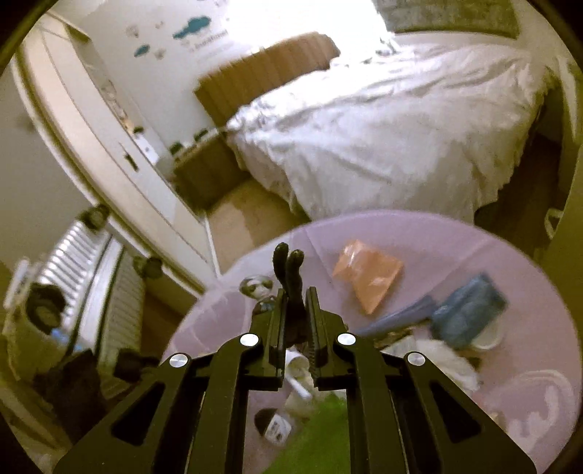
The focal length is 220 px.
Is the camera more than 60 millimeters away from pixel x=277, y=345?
yep
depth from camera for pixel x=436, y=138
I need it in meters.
around 0.423 meters
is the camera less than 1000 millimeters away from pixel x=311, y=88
nope
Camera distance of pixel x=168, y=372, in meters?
around 0.057 meters
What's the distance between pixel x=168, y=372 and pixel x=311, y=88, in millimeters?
around 2066 millimeters
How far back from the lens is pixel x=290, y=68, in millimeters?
around 1786 millimeters
